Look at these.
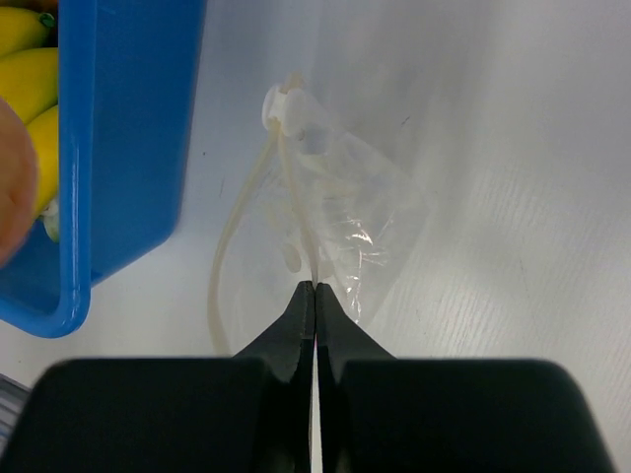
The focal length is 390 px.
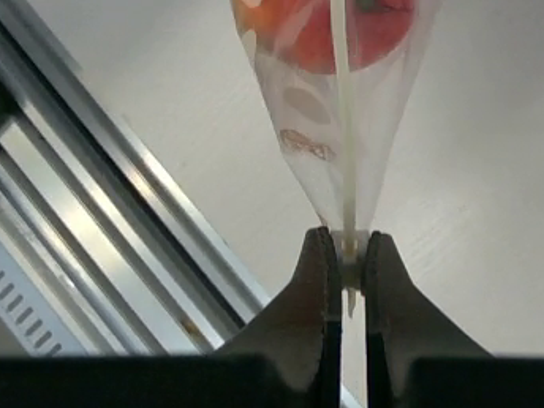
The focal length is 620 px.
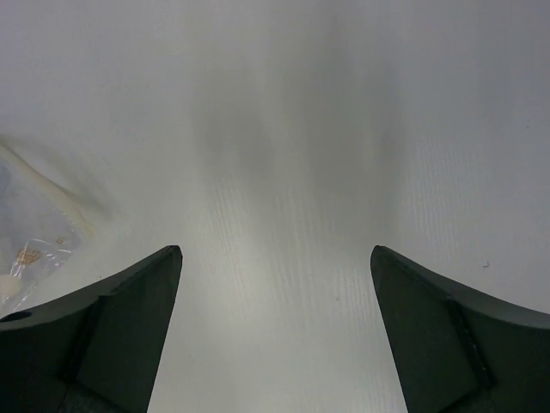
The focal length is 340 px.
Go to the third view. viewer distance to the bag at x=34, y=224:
0.310 m.
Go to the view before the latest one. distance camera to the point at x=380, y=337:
0.085 m.
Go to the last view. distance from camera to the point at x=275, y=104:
0.258 m.
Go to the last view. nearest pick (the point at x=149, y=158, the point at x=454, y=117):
The point at x=454, y=117.
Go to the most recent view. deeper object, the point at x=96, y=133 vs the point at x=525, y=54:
The point at x=96, y=133.
